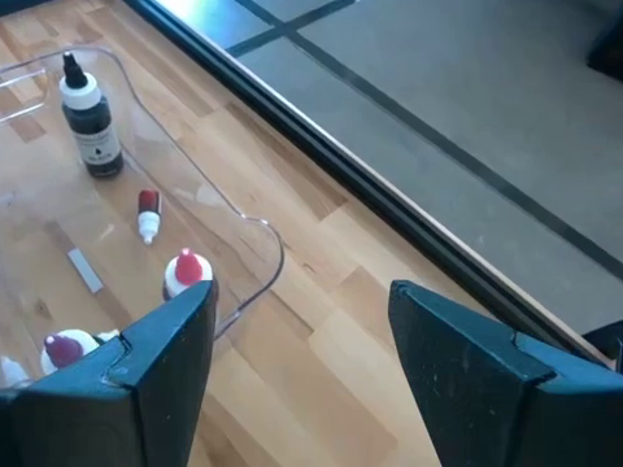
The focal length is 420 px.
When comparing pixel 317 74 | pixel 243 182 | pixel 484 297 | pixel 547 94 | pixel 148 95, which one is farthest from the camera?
pixel 547 94

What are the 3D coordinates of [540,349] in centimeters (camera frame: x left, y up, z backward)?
(-3.8, -1.9, -7.3)

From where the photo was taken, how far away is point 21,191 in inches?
13.93

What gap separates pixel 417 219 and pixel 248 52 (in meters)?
1.808

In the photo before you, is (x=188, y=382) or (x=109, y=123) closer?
(x=188, y=382)

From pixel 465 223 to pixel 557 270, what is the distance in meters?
0.361

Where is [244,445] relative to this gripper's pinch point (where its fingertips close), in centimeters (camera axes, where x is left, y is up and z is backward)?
(4.7, -12.8, -17.9)

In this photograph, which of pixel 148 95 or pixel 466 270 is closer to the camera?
pixel 466 270

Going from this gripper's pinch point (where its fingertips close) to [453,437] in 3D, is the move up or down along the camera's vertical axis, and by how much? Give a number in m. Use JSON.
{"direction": "down", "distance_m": 0.020}

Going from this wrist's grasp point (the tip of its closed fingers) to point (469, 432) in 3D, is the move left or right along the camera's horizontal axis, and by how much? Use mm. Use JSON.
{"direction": "right", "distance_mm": 27}

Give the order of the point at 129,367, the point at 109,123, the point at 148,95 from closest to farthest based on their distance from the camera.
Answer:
the point at 129,367
the point at 109,123
the point at 148,95

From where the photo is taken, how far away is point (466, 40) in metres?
2.340

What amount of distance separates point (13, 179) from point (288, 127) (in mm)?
265

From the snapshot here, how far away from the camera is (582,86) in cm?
230.3

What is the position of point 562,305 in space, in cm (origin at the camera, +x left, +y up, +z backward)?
(-86.5, -25.0, -154.1)

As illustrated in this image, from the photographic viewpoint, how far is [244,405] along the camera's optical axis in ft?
0.990

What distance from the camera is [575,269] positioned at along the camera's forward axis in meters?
1.639

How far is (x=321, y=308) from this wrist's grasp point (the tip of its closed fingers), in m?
0.248

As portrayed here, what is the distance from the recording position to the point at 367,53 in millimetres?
2116

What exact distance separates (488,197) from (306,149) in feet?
4.886

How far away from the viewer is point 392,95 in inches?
77.77

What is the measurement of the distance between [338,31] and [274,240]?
2081mm

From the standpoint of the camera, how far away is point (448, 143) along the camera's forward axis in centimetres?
187.2

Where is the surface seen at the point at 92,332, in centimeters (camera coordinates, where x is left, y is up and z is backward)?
(16.5, -7.5, -30.5)

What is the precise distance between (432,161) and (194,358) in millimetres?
1818

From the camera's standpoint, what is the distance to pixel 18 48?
17.56 inches

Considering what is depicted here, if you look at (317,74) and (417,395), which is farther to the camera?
(317,74)
